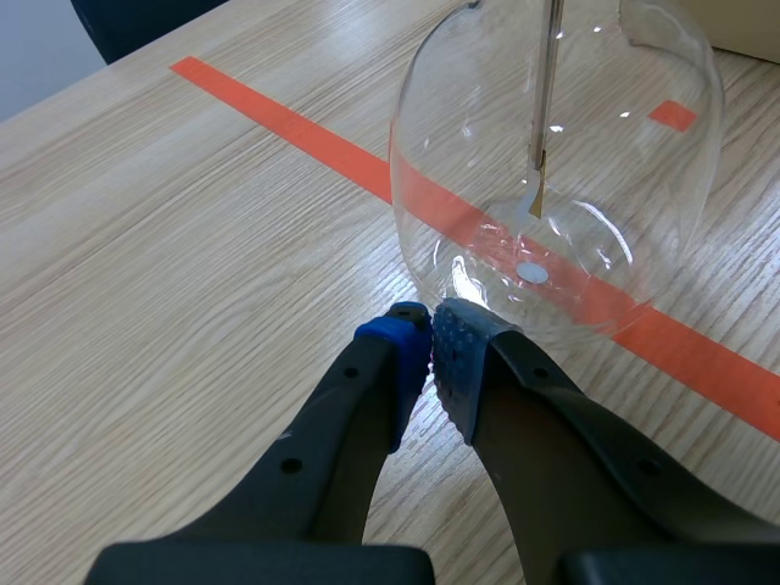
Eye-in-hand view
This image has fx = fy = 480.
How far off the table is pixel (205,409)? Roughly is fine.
0 mm
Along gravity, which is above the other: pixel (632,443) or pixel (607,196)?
pixel (632,443)
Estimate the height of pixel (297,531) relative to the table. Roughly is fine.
91 mm
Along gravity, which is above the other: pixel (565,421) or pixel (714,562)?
pixel (714,562)
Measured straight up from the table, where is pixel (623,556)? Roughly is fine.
95 mm
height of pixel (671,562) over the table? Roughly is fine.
94 mm
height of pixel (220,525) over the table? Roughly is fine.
92 mm
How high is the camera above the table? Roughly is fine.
150 mm
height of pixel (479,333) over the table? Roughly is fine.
62 mm
